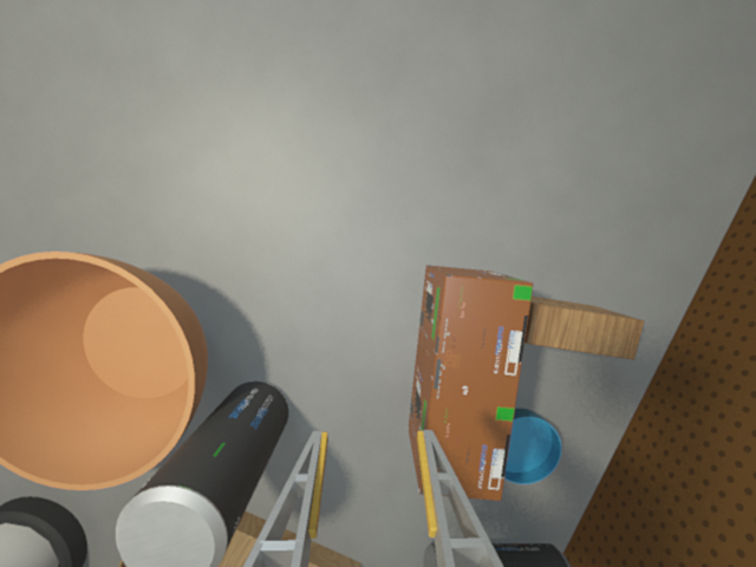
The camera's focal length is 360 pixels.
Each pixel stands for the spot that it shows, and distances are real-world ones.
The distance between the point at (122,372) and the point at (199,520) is 17.6cm.
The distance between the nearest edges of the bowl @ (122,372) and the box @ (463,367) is 14.5cm.
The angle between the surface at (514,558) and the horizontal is 87 degrees.
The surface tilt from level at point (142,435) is 66 degrees.
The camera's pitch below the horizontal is 83 degrees.
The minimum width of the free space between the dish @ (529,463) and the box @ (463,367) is 1.3cm.
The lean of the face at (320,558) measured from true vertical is 0 degrees.
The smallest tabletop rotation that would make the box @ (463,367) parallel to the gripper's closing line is 85 degrees.
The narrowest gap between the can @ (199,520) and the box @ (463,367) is 10.0cm.
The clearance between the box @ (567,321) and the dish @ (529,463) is 6.7cm.
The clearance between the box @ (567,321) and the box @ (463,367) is 1.2cm.
